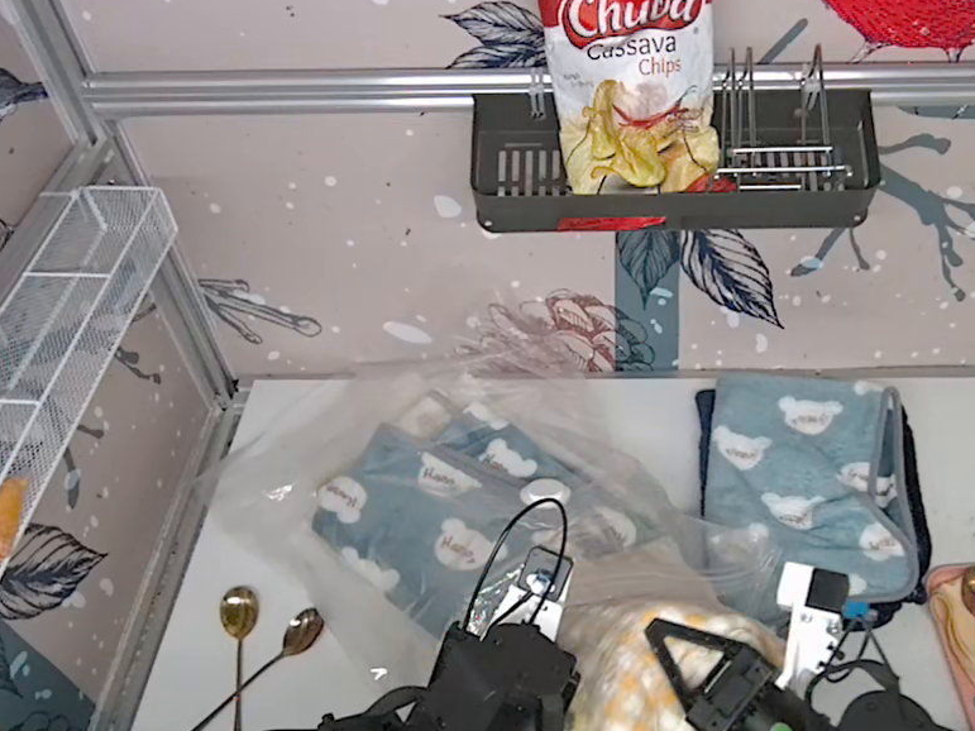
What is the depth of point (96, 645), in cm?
101.0
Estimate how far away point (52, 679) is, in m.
0.921
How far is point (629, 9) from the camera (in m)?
0.831
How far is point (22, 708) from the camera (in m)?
0.883
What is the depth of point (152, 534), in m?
1.136
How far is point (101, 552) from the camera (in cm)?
101.7
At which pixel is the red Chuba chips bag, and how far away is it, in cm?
(626, 8), 83.1 cm
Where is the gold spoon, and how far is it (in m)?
(239, 608), 0.995 m
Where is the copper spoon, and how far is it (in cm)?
(304, 627), 98.1 cm
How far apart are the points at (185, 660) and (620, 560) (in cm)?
47.8
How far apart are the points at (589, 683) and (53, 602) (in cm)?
60.3
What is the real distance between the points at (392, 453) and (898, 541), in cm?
57.0
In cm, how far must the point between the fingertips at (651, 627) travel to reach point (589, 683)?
6.2
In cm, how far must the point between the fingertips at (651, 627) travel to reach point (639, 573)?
26.1
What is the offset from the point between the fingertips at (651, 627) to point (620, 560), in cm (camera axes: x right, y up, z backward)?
-2.1, 1.8, -26.9
